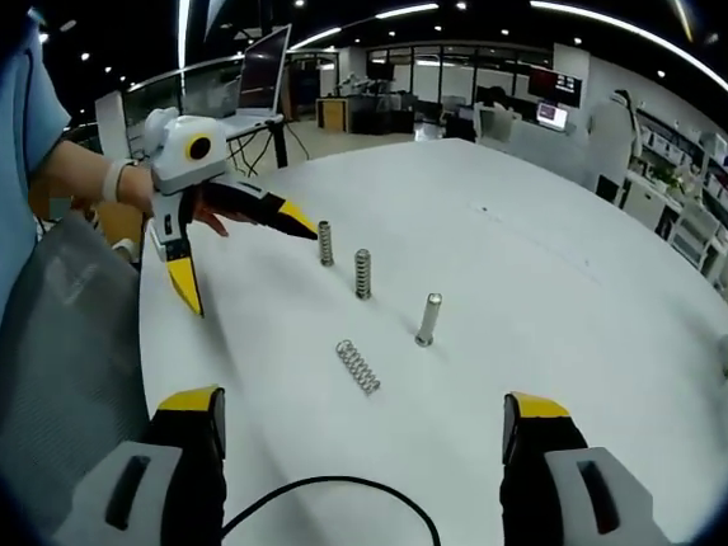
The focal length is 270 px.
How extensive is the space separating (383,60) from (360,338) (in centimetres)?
671.6

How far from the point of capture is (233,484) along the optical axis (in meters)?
0.136

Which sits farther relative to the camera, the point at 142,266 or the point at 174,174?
the point at 142,266

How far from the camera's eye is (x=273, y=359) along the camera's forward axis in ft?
0.750

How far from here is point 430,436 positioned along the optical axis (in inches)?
6.86

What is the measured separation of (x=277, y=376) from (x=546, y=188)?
31.35 inches

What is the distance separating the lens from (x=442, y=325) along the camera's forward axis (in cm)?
26.0

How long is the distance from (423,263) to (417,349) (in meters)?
0.134

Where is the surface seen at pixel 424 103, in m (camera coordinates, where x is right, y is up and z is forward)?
(1.272, 3.519, 4.690)

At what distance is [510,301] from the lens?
11.20 inches

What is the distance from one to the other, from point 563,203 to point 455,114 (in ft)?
15.130

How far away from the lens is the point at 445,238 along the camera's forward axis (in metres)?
0.387

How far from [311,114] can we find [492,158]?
213.66 inches

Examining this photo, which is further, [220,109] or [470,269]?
[220,109]

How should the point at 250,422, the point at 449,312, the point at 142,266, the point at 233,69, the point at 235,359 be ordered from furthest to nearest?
the point at 233,69, the point at 142,266, the point at 449,312, the point at 235,359, the point at 250,422

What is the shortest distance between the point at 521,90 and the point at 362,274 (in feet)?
19.766

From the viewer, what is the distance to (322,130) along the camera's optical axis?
15.321 ft

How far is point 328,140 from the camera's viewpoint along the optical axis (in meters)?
4.078

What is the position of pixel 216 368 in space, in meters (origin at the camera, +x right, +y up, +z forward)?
(-0.139, -0.090, 0.216)

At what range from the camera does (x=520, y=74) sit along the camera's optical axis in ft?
11.903

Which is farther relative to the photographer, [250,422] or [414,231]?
[414,231]

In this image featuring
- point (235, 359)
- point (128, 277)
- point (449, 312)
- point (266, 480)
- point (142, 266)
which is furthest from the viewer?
point (142, 266)

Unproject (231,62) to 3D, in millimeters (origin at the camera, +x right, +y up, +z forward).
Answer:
(-2850, 4623, 3995)
